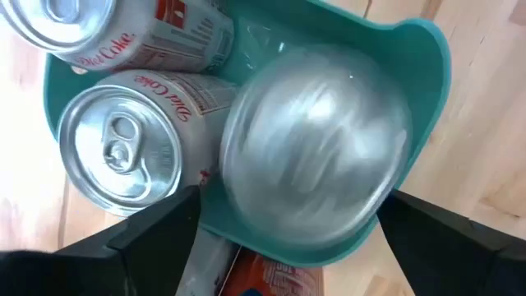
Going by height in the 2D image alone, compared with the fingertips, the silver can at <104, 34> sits higher.
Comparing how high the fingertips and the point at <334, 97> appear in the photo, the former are lower.
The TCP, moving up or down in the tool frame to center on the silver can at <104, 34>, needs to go 6.2 cm up.
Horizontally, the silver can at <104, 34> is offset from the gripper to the left.
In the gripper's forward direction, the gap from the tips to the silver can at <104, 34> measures 0.5 cm.
